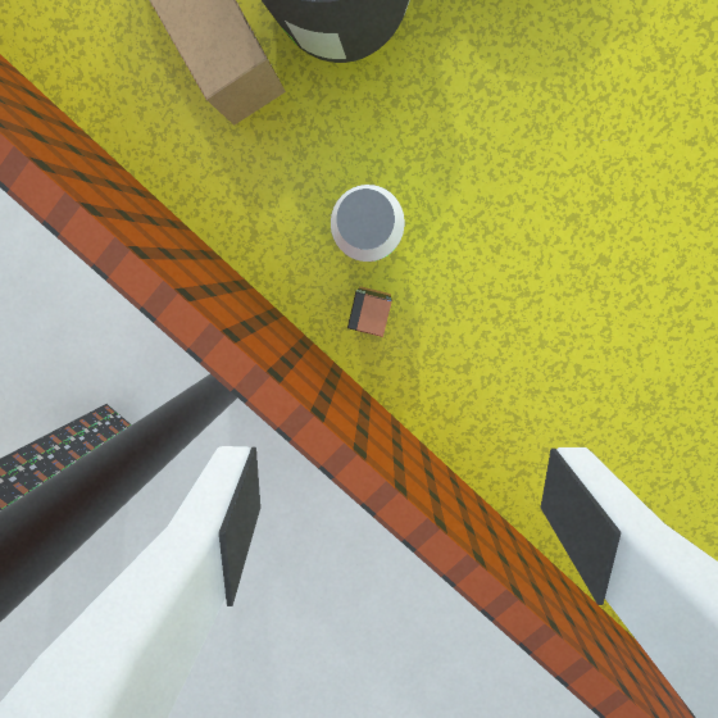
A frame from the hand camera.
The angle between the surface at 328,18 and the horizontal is 85 deg.
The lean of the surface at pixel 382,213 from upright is 90 deg.
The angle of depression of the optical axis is 78 deg.
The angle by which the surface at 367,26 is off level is 84 deg.
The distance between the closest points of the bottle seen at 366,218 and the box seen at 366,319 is 2cm.
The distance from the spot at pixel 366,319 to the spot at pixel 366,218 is 7cm.
